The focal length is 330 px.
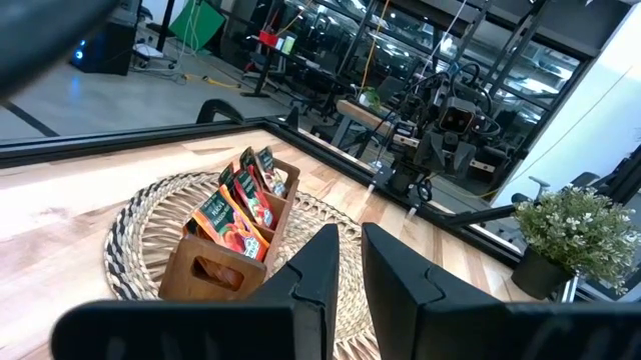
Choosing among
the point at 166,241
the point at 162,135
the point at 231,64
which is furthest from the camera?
the point at 231,64

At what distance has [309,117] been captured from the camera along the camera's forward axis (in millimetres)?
4495

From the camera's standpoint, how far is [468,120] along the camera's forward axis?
1.759 ft

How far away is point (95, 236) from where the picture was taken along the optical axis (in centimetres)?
29.7

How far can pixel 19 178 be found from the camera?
318mm

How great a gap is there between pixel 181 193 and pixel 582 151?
331.4 cm

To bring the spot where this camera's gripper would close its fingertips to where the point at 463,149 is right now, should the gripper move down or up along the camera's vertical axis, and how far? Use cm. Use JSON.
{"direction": "up", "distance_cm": 7.3}

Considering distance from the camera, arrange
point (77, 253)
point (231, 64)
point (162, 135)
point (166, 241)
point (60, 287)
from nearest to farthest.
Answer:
point (60, 287) → point (77, 253) → point (166, 241) → point (162, 135) → point (231, 64)

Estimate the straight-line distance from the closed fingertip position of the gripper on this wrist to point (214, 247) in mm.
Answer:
170

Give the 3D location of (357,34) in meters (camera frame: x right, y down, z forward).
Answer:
(0.441, -1.892, 4.113)

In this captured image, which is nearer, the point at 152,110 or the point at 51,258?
the point at 51,258

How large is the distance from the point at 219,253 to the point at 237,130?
1.653 feet

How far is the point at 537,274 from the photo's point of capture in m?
0.600

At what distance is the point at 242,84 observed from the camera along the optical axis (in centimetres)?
486.4

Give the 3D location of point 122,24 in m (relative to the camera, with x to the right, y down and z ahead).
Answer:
(-1.796, -1.427, 2.885)

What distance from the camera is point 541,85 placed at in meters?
3.205

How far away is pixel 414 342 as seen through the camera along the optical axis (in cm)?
6.1

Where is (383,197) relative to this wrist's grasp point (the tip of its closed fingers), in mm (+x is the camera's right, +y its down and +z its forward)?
(129, 14, 638)

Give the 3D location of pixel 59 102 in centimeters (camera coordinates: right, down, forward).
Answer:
(-176.6, -54.1, 215.4)

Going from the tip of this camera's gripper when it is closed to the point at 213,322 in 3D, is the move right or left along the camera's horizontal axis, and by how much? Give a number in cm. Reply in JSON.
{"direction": "left", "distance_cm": 2.2}

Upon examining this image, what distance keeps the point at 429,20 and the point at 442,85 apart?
4123mm

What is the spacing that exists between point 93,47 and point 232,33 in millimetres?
2633

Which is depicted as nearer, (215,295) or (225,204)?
(215,295)

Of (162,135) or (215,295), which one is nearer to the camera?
(215,295)

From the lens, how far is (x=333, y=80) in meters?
4.138

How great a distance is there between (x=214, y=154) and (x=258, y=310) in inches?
22.18

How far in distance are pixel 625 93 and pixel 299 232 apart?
129.89 inches
